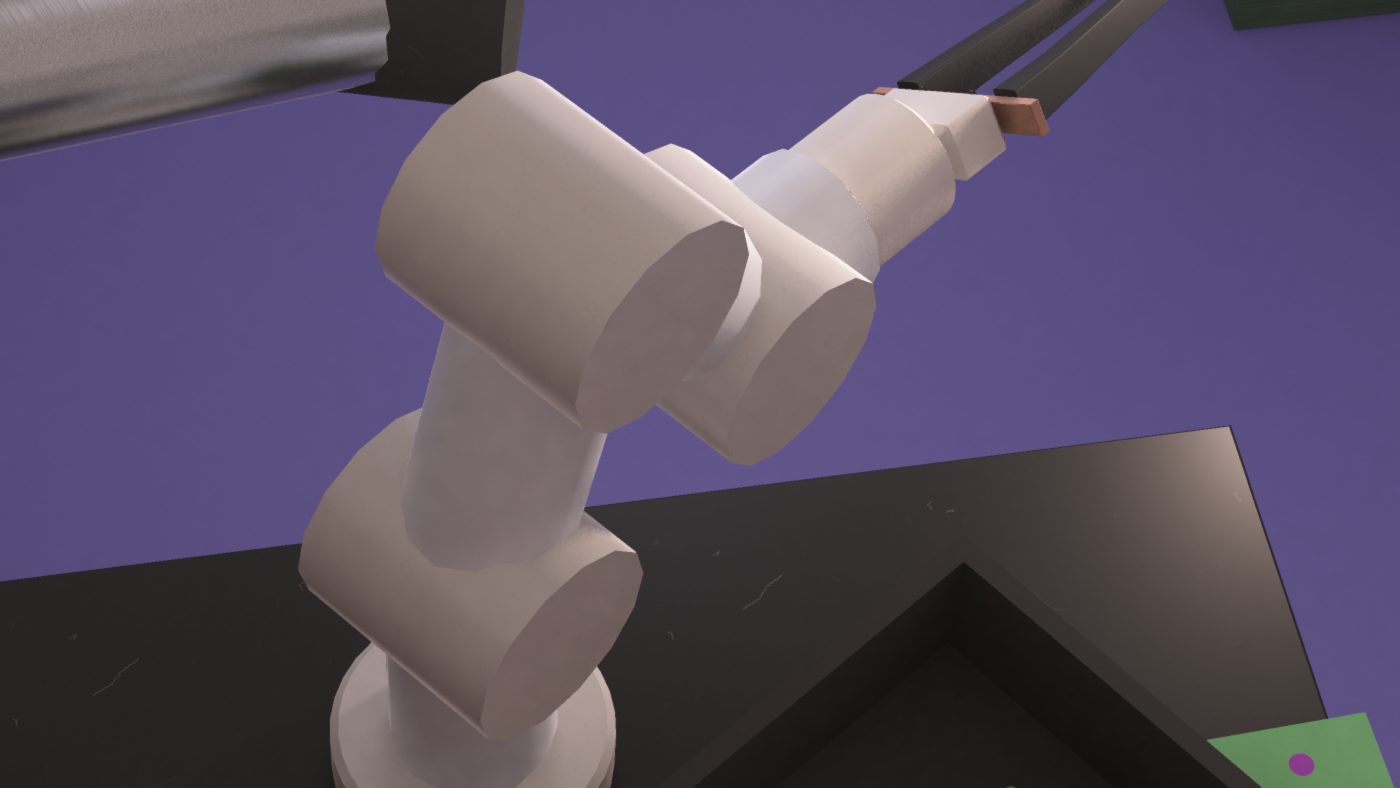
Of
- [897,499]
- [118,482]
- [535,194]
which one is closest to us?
[535,194]

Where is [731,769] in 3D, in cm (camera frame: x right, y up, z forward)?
(1.4, -16.8, 153.5)

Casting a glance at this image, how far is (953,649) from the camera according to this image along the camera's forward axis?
1645 mm

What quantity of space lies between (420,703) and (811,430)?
3.361 feet

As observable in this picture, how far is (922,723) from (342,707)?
0.897ft

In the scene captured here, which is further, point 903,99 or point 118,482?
point 118,482

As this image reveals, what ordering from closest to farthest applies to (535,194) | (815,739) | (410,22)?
(535,194)
(410,22)
(815,739)

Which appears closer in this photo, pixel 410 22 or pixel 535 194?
pixel 535 194

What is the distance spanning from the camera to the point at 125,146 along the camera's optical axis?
2.62 m

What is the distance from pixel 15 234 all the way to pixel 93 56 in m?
1.21

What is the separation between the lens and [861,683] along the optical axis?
159.1cm

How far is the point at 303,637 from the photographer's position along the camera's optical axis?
163.7 cm

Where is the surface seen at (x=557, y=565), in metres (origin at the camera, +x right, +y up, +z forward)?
(-0.059, -0.071, 1.414)

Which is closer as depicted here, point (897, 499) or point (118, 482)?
point (897, 499)

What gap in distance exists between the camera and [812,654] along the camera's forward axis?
5.396 feet

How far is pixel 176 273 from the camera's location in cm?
255.2

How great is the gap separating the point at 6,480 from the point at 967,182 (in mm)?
761

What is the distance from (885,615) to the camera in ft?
5.15

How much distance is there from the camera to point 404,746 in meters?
1.54

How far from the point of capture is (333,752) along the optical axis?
1564 millimetres

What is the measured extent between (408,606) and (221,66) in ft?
0.78

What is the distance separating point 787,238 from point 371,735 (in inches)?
11.85

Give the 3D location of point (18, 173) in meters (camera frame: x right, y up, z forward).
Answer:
(-0.517, 0.167, 2.601)
